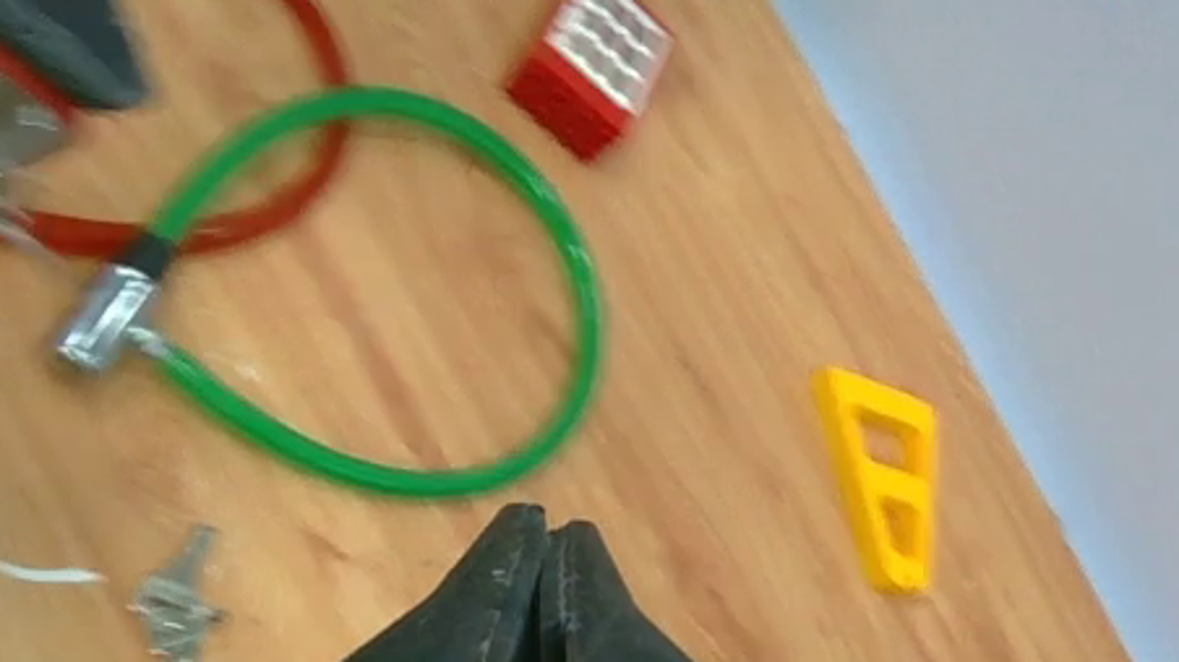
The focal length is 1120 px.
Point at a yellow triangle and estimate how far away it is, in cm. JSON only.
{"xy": [888, 486], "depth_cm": 64.1}
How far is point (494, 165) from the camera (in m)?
0.549
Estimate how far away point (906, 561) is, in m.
0.630
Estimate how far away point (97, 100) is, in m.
0.168
